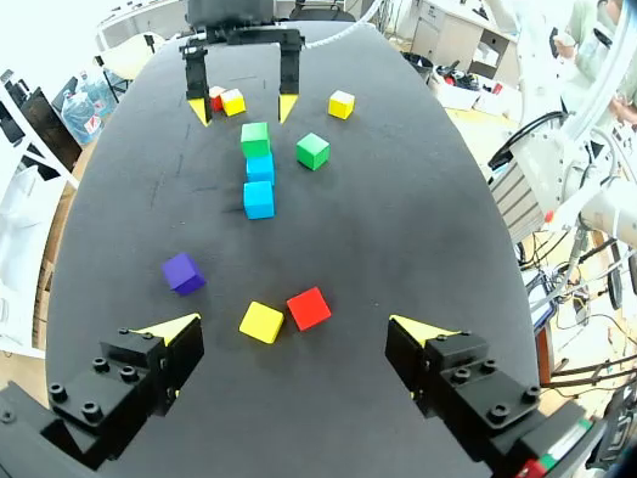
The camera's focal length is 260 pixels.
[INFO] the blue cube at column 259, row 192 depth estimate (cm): 27.5
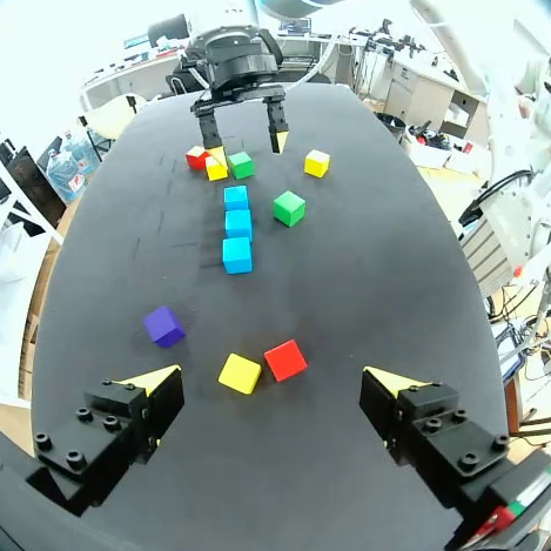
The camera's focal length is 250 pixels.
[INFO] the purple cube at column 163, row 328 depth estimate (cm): 23.3
